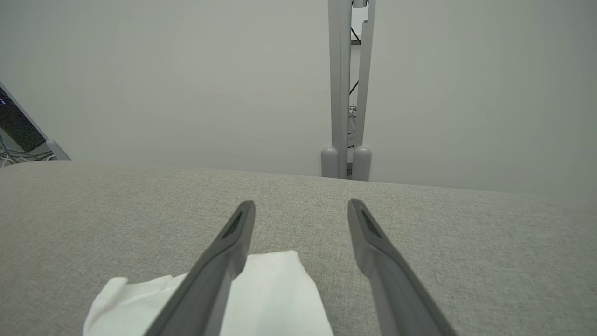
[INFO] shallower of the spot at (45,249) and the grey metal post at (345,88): spot at (45,249)
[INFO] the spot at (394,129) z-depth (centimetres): 47.8
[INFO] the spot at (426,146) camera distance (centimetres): 48.2
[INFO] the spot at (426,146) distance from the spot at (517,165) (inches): 7.2
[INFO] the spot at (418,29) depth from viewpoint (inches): 14.2
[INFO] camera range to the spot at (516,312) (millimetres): 133
